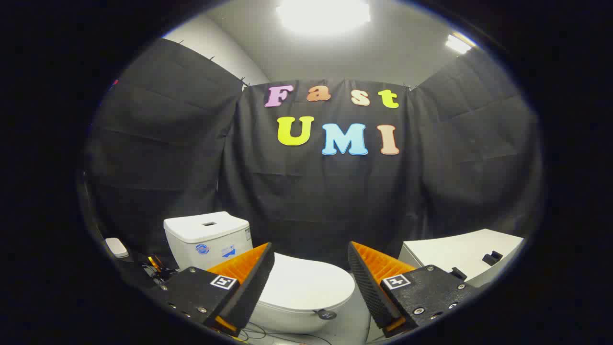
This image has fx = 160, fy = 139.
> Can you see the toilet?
yes
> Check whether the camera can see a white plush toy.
no
